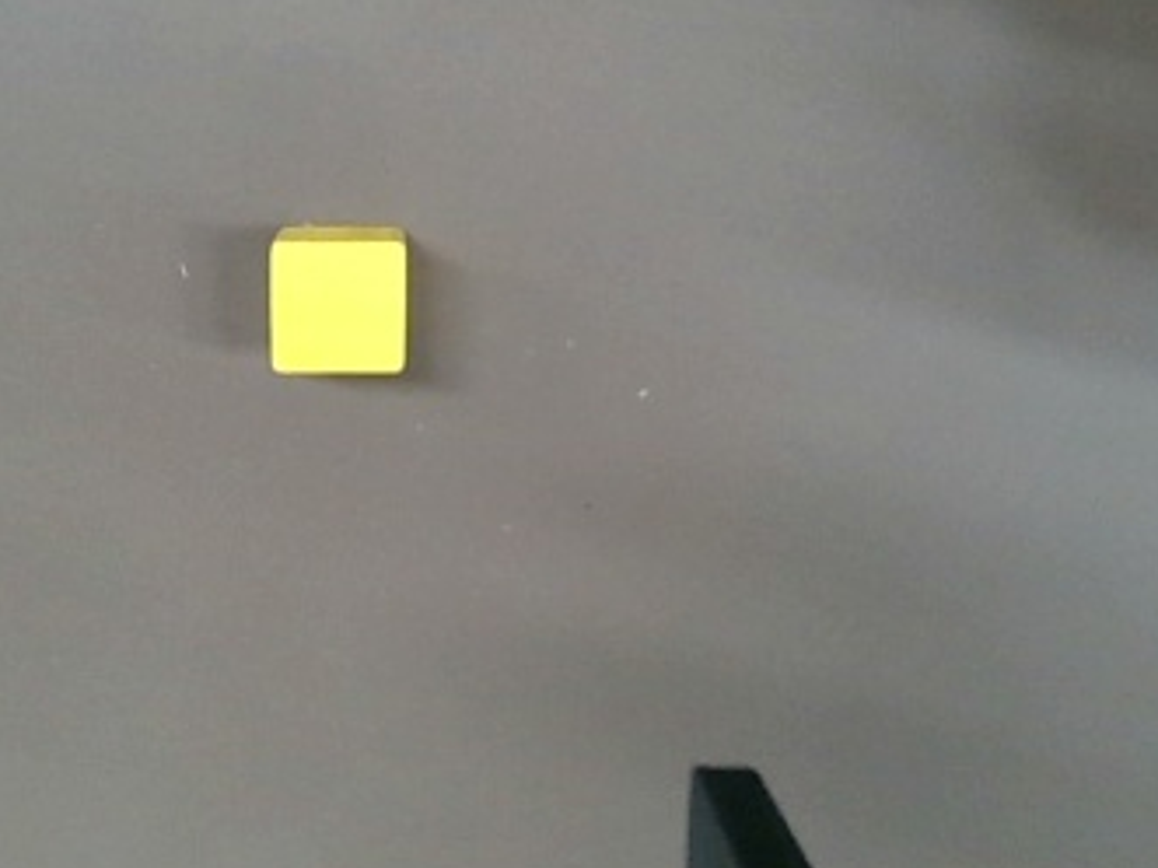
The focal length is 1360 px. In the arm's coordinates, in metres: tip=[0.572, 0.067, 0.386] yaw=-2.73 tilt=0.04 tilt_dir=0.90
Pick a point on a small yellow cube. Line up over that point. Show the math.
Small yellow cube: at (334, 274)
Spot straight below the gripper: (391, 341)
Error right in the picture: about -0.021 m
Error up in the picture: about 0.025 m
Picture right, in the arm's axes = (cos(yaw), sin(yaw)) = (cos(-2.73), sin(-2.73)) = (-0.916, -0.400)
Picture up, in the arm's axes = (-sin(yaw), cos(yaw)) = (0.400, -0.916)
Move = error right * picture right + error up * picture up = -0.021 * (-0.916, -0.400) + 0.025 * (0.400, -0.916) = (0.029, -0.015) m
Goal = tip + move = (0.572, 0.067) + (0.029, -0.015) = (0.601, 0.052) m
Distance to move = sqrt(0.029^2 + (-0.015)^2) = 0.033 m
Already lined up (within 0.02 m)? 0.033 >= 0.02, so no
